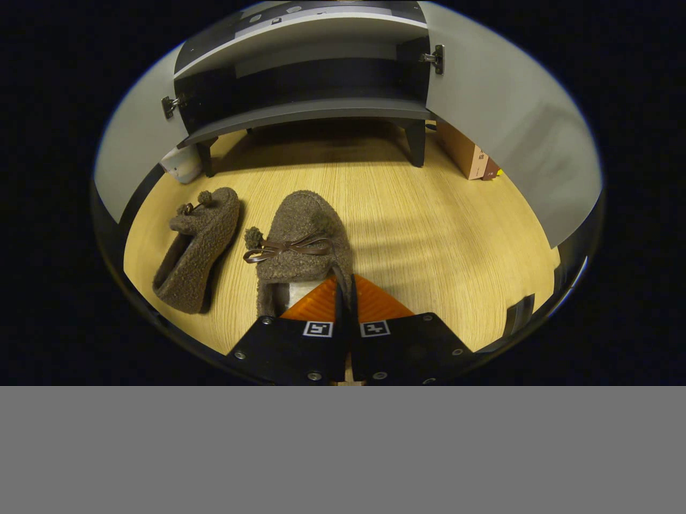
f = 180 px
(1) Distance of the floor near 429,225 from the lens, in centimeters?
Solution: 22.8cm, roughly.
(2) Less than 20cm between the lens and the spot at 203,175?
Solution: no
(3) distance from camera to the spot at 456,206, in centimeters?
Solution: Approximately 24.8cm.
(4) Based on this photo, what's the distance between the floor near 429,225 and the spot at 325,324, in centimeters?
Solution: About 21.3cm.
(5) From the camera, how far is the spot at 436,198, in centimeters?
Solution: It's 26.3cm away.
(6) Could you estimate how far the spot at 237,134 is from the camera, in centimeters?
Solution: 50.6cm from the camera.
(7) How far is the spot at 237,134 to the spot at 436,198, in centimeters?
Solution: Just about 66.1cm.
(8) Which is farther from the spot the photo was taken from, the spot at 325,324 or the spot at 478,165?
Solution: The farther one is the spot at 478,165.
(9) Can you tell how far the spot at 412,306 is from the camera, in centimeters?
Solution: 15.0cm or so.
